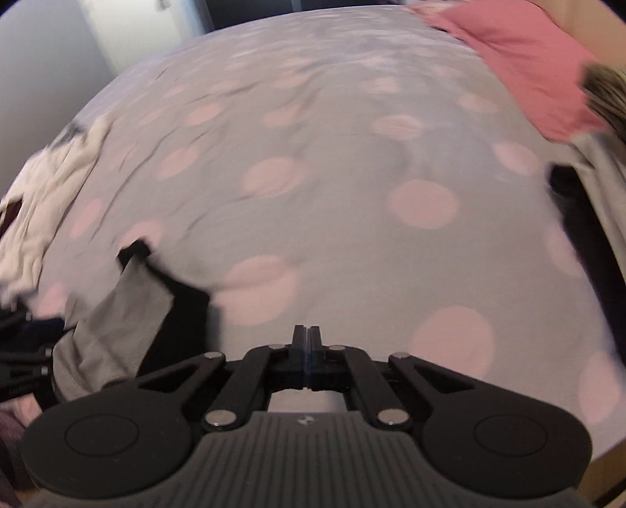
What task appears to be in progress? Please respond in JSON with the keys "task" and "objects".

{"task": "handling or sorting cloth items on a bed", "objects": ["grey and black cloth", "whitish cloth", "folded or piled fabric"]}

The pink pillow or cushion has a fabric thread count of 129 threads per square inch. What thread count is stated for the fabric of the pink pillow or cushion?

The stated thread count is 129 threads per square inch.

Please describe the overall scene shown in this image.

The view looks over a black gripper towards a bed covered with a grey sheet patterned with pale pink dots. A grey and black cloth lies near the gripper on the left, a whitish cloth lies farther along the left edge, and more folded or piled fabric is on the right. A pink pillow or cushion rests at the upper right.

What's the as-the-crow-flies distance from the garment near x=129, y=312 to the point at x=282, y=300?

6.0 inches

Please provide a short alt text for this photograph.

A black robotic gripper faces a bed with a grey, pink-dotted sheet and several pieces of cloth around its edges.

